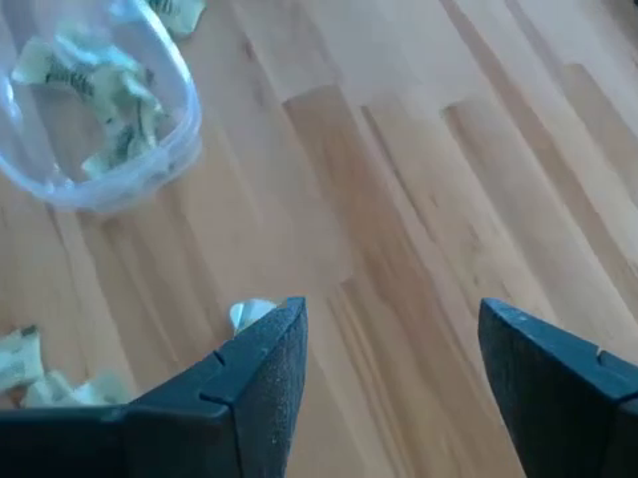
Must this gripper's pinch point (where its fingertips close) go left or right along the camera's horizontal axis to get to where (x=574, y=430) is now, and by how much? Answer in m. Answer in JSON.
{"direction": "right", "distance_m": 0.020}

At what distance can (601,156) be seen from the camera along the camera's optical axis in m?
0.265

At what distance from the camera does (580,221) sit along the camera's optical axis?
253 millimetres

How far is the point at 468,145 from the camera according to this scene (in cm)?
26.6

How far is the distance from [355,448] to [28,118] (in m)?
0.261

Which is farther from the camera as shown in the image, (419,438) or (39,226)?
(39,226)

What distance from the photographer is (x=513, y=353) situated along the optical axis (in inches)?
3.27

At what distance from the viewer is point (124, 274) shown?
240 millimetres

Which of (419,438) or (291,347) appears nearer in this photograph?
(291,347)

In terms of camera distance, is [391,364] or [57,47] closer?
[391,364]

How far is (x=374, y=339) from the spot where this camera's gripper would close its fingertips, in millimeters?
131

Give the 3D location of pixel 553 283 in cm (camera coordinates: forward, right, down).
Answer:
(24.2, 13.8, 2.6)

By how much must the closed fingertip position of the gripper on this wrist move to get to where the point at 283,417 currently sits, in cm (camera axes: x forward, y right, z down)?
(-2.3, -2.7, 1.6)

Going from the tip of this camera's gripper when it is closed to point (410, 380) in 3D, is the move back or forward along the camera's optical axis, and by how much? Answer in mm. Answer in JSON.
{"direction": "forward", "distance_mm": 120}

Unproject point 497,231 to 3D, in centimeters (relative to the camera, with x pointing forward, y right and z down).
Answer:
(25.0, 10.7, -0.4)

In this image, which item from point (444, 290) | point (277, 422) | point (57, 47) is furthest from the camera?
point (57, 47)

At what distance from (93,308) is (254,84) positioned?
0.159 meters

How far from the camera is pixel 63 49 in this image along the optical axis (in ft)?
0.863

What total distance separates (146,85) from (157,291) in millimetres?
126

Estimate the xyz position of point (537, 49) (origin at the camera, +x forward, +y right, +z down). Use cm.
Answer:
(28.6, 15.2, -13.2)

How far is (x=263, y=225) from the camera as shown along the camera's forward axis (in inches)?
9.82

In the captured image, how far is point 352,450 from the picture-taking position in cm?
21.8

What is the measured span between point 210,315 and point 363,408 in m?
0.095

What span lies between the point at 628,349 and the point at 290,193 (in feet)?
0.708

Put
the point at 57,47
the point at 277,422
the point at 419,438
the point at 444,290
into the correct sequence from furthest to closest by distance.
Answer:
the point at 57,47, the point at 444,290, the point at 419,438, the point at 277,422

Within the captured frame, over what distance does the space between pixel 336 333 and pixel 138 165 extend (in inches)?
5.51

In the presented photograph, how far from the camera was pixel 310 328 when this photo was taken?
0.768 ft
